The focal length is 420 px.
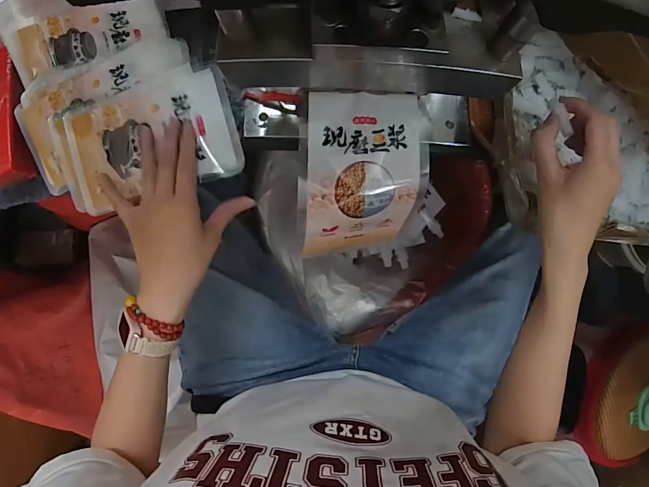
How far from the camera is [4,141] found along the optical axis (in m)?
0.320

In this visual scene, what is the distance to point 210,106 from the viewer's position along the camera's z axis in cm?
36.6

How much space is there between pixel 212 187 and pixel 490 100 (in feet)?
1.315

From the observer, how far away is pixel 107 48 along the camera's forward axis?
346 mm

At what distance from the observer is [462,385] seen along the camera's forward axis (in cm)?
49.2

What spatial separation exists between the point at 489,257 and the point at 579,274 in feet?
0.879

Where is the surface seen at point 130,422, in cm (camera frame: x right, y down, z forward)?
(-17.6, 17.0, 33.0)

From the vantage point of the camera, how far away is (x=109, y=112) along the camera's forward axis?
355 millimetres

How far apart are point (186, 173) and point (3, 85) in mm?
245

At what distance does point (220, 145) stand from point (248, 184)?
0.237 metres

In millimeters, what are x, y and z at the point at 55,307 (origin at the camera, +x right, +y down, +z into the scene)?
(-538, 134, 700)

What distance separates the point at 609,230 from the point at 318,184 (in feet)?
0.912

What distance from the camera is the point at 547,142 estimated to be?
275 millimetres

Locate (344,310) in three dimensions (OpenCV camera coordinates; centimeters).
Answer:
(2.8, 9.1, 55.4)

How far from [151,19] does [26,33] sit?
0.137m

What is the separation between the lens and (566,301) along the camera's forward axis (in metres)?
0.292

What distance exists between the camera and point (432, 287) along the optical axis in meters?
0.586

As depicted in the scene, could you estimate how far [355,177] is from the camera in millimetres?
335
